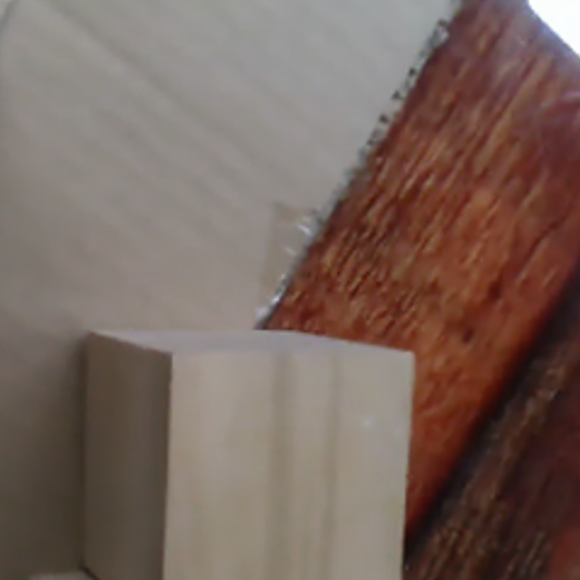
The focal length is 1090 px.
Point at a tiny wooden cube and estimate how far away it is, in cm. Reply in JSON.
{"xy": [246, 421], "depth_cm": 22.8}
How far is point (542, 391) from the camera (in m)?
0.32
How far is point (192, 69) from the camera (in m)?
0.28
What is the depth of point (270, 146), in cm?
28.8
